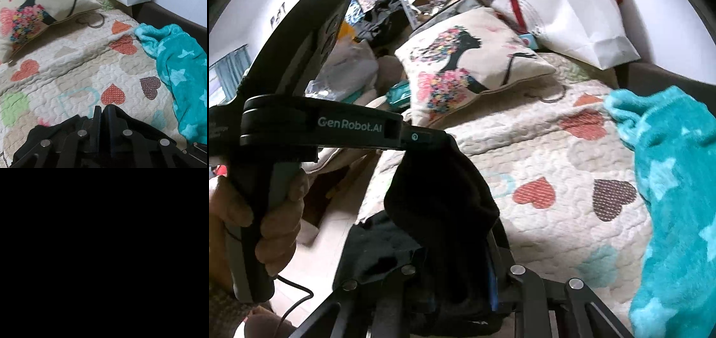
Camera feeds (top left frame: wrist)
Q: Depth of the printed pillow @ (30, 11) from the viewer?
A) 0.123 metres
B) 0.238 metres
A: B)
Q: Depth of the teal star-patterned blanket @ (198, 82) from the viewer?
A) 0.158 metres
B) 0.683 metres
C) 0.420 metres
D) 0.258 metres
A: D)
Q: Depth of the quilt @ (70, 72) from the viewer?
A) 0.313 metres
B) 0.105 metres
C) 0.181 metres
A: A)
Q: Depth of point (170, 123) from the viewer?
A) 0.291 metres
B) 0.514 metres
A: A)
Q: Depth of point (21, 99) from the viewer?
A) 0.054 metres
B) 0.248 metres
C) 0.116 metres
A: B)
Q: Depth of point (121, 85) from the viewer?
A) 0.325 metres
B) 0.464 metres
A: A)
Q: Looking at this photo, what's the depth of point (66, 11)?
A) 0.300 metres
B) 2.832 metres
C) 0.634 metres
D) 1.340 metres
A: A)
